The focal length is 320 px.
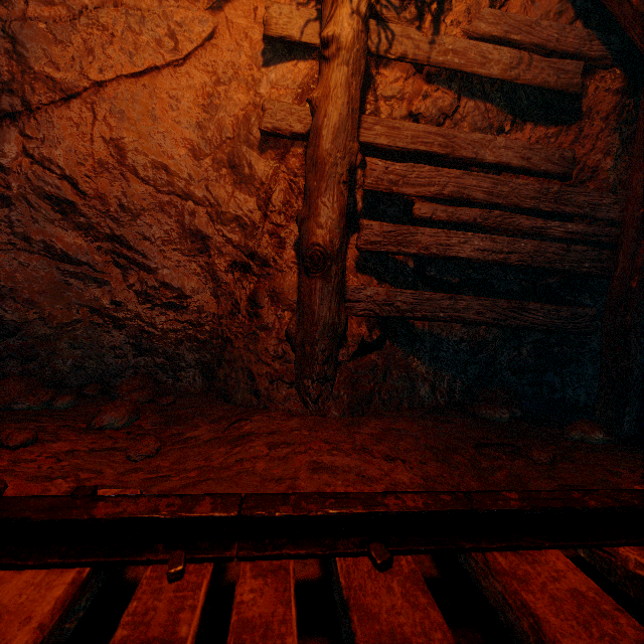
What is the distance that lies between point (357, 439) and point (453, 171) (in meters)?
2.25

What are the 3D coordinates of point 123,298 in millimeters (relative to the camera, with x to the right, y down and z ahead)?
(-1762, -210, 2855)

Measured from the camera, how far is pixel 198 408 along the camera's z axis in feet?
8.02

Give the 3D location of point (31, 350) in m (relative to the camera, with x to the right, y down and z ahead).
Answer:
(-2.28, 0.23, 2.53)

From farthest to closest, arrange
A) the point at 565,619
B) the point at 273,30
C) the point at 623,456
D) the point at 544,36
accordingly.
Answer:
the point at 544,36
the point at 273,30
the point at 623,456
the point at 565,619

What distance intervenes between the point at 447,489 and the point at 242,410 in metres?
1.44

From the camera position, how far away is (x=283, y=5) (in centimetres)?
240

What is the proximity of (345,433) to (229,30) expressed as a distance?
11.0 ft

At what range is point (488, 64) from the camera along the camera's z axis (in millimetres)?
2621

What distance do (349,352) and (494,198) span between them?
1792 millimetres

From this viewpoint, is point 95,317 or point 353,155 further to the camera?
point 95,317

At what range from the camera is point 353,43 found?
2.15 meters

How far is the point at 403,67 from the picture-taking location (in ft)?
8.63

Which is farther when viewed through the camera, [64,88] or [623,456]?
[64,88]

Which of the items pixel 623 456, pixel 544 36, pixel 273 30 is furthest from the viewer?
pixel 544 36

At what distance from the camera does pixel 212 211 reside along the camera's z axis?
2781 mm

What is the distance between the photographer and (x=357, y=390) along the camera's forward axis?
251 centimetres

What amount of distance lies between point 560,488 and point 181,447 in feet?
6.74

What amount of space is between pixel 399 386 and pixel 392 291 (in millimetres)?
863

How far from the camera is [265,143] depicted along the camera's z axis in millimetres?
2596

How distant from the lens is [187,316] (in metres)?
2.88

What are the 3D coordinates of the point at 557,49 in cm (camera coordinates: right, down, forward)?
(197, -227, 269)
